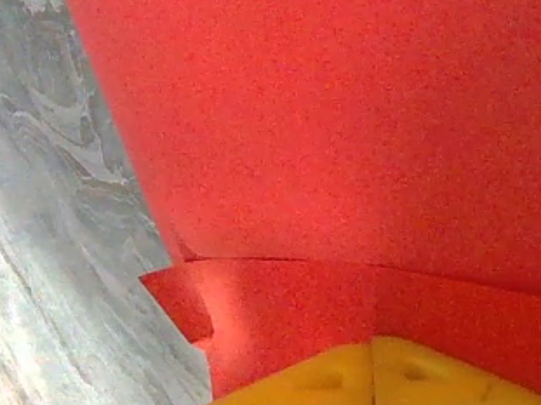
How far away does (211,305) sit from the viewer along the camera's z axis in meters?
0.138

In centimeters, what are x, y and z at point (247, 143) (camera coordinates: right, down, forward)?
(-0.3, -0.9, 10.5)

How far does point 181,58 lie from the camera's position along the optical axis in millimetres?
112

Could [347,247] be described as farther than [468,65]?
Yes

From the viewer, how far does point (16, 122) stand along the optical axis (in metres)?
0.221

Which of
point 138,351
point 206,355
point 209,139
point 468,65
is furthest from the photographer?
point 138,351

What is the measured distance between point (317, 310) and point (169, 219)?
0.157 ft

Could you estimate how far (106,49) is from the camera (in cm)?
13.7

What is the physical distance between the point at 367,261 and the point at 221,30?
3.9cm

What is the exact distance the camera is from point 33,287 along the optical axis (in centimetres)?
29.1

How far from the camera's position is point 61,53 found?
0.163 meters

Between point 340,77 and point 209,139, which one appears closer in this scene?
point 340,77

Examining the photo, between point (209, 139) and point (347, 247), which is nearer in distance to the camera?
point (347, 247)

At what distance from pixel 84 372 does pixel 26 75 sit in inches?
4.85

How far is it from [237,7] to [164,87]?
3.2cm

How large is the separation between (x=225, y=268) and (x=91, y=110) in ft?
0.186

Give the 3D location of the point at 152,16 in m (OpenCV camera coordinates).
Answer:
(-0.020, -0.031, 0.115)

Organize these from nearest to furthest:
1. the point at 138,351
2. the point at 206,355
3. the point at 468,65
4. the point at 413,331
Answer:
the point at 468,65 < the point at 413,331 < the point at 206,355 < the point at 138,351

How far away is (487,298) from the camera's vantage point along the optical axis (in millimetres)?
73

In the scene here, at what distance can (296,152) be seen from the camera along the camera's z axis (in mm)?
94

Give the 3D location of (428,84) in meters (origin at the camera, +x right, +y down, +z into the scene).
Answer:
(0.016, -0.012, 0.069)

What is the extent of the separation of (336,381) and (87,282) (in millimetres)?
149

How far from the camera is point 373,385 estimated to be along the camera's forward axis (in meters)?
0.079
